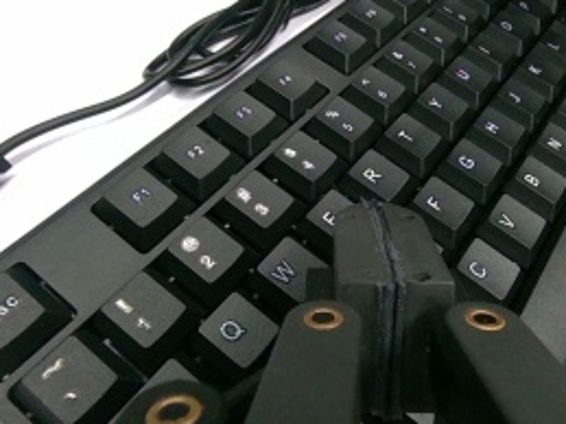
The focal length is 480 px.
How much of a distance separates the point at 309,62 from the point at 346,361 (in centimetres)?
12.0

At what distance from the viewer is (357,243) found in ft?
0.275

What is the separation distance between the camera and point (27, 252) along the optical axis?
0.379 ft

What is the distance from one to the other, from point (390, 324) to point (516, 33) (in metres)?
0.149

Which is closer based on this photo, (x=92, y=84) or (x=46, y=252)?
(x=46, y=252)

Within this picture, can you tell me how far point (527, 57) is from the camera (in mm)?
165

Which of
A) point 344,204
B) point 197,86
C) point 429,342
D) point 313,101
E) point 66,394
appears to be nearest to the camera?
point 429,342

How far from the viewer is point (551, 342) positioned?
0.357ft

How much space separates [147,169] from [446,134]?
0.089 m

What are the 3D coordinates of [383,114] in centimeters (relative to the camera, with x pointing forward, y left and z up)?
(14.5, -3.2, 3.0)

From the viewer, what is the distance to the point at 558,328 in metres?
0.112

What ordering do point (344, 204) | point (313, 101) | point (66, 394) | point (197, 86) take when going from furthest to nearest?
point (197, 86)
point (313, 101)
point (344, 204)
point (66, 394)

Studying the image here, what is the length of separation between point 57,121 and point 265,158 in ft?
0.213

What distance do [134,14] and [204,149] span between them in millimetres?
95

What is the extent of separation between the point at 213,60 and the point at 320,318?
12.2 cm

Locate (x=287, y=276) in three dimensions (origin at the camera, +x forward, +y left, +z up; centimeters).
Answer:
(11.3, -0.1, -1.5)

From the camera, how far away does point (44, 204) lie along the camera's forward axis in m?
0.143

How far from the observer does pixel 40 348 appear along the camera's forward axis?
106 millimetres

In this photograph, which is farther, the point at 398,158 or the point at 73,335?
the point at 398,158

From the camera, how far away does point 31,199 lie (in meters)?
0.144

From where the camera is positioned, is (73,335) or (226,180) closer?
(73,335)

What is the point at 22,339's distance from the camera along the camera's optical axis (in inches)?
4.06

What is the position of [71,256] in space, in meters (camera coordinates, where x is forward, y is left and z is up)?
(0.116, 0.049, -0.010)
